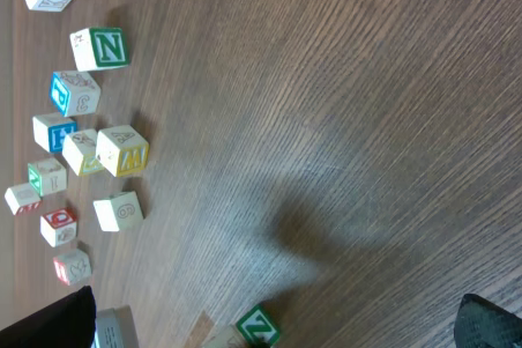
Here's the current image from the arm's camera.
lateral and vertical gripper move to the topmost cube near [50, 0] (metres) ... 0.200 left and 0.075 up
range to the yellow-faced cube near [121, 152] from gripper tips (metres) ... 0.251
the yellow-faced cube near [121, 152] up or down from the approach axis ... down
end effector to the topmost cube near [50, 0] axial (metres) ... 0.286
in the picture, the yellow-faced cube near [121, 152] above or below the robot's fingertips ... above
